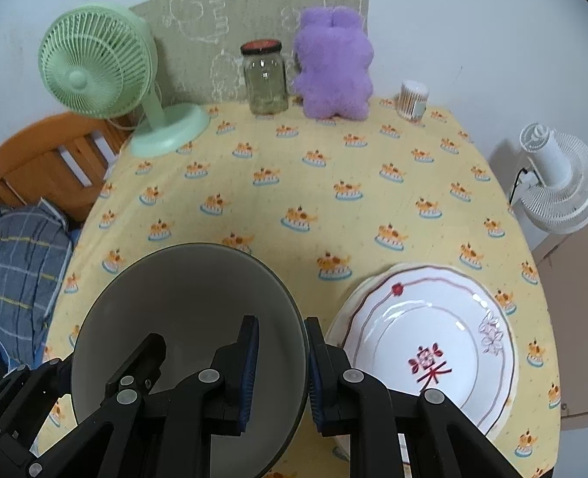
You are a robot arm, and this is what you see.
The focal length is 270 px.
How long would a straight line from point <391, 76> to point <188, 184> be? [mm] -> Approx. 471mm.
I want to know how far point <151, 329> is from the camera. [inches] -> Approx. 5.4in.
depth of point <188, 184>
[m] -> Approx. 0.380m.
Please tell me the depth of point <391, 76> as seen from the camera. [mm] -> Approx. 477mm.
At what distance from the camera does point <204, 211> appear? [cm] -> Approx. 34.8cm.
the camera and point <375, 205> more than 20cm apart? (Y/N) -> Y.
